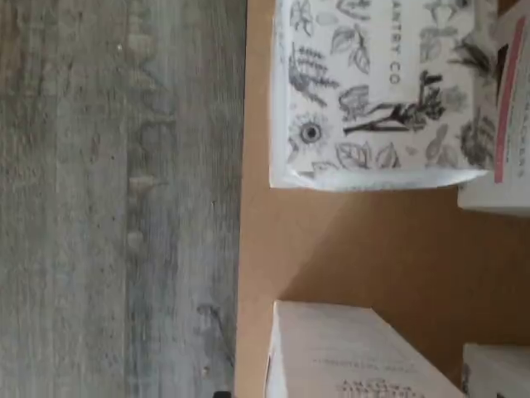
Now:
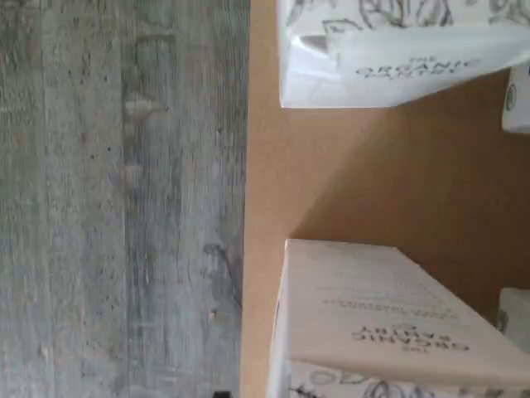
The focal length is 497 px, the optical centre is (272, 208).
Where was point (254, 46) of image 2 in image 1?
[247, 136]
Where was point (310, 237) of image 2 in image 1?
[296, 299]
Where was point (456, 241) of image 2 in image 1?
[422, 302]
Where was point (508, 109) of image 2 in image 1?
[461, 190]
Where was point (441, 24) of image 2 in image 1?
[393, 167]
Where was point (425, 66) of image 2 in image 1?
[384, 185]
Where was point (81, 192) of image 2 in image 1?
[86, 258]
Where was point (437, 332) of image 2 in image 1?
[402, 384]
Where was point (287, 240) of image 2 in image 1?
[276, 301]
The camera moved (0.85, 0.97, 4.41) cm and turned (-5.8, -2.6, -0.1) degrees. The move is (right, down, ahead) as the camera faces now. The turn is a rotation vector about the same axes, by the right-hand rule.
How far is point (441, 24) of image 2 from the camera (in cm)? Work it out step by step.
In image 1: (393, 167)
Lens distortion: small
With the camera's turn undone = (393, 167) rotated by (5.8, 2.6, 0.1) degrees = (419, 115)
Disparity in y = 115 - 24 = 91 px
Pixels from centre = 115 - 208 = -93 px
Depth = (focal length × move down - pixels from centre × move ahead) / disparity = (497 × 0.97 - (-93) × 4.41) / 91 = (482.09 - (-410.13)) / 91 = 892.22 / 91 = 9.8 cm
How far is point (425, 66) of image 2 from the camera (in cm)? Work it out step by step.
In image 1: (384, 185)
Lens distortion: small
With the camera's turn undone = (384, 185) rotated by (5.8, 2.6, 0.1) degrees = (409, 134)
Disparity in y = 134 - 66 = 68 px
Pixels from centre = 134 - 208 = -74 px
Depth = (focal length × move down - pixels from centre × move ahead) / disparity = (497 × 0.97 - (-74) × 4.41) / 68 = (482.09 - (-326.34)) / 68 = 808.43 / 68 = 11.9 cm
